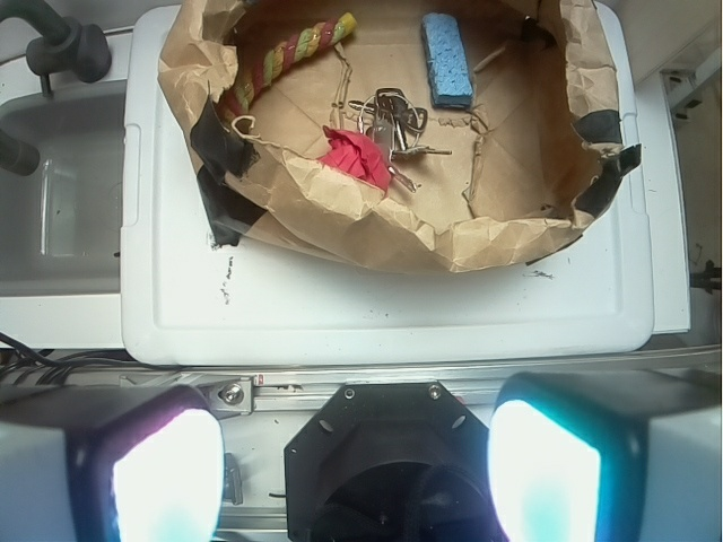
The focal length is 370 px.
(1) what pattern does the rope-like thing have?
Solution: It has twisted stripes of red and yellow-green.
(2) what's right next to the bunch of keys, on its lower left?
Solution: A crumpled red wad is next to the keys.
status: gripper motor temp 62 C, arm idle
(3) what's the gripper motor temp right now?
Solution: The gripper motor is at 62 C.
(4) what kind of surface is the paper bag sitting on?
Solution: a white plastic lid or board
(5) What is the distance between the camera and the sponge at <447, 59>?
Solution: Close to 272 mm.
